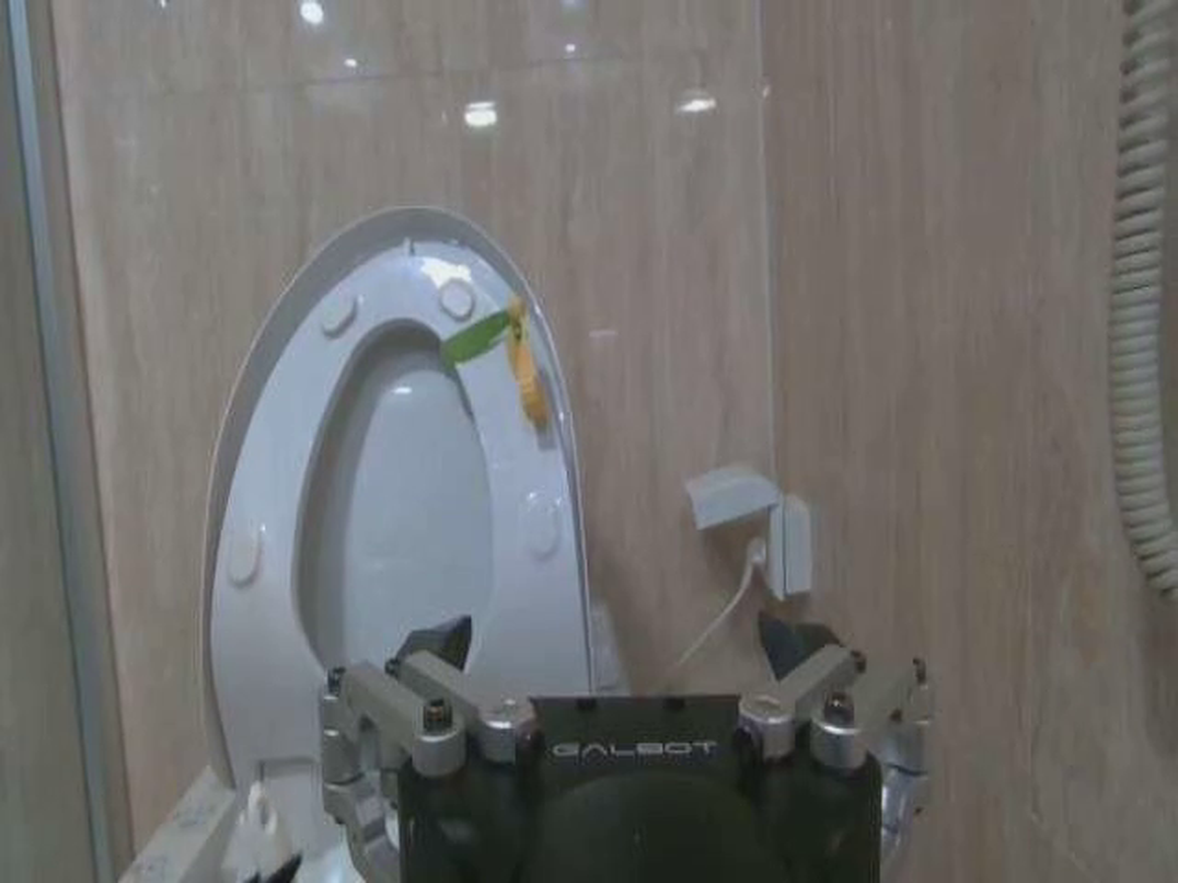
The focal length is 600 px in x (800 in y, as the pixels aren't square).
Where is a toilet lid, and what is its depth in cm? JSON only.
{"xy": [391, 495], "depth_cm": 65.4}
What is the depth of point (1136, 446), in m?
0.29
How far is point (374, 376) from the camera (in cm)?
65.2
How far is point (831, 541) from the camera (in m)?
0.74
